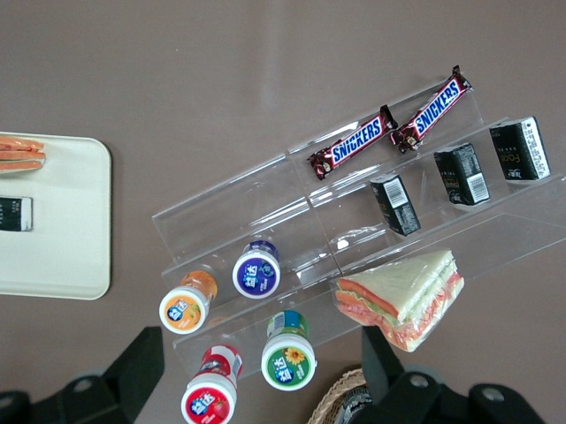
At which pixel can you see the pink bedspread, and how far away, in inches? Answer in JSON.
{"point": null, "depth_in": null}

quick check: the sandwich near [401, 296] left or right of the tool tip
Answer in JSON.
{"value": "right"}

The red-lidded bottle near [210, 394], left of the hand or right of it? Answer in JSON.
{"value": "left"}

